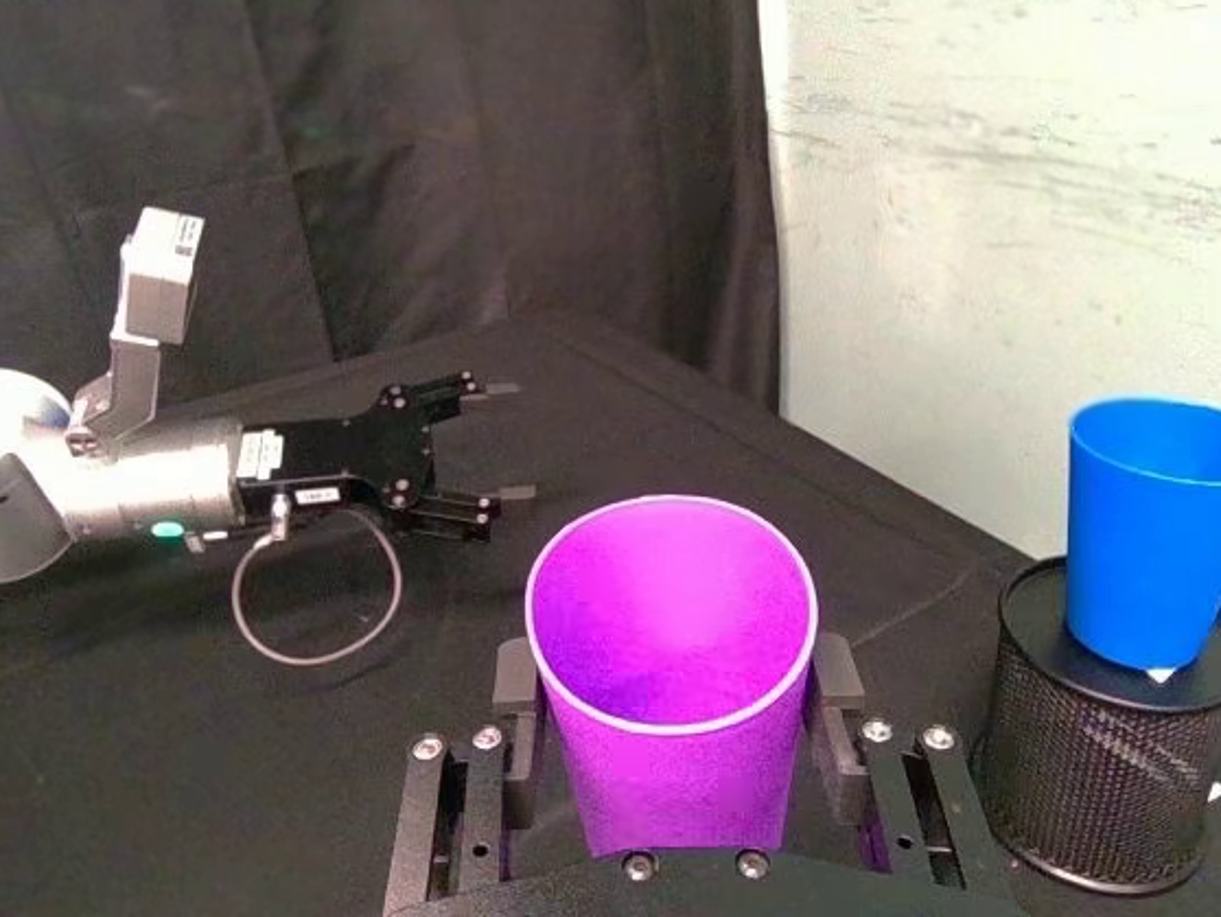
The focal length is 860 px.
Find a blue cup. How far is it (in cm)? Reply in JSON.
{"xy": [1193, 524], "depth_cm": 26.5}
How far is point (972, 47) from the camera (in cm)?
75.1
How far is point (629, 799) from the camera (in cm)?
14.6
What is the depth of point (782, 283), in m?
1.079
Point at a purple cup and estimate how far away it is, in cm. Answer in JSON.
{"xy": [668, 605], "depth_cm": 17.4}
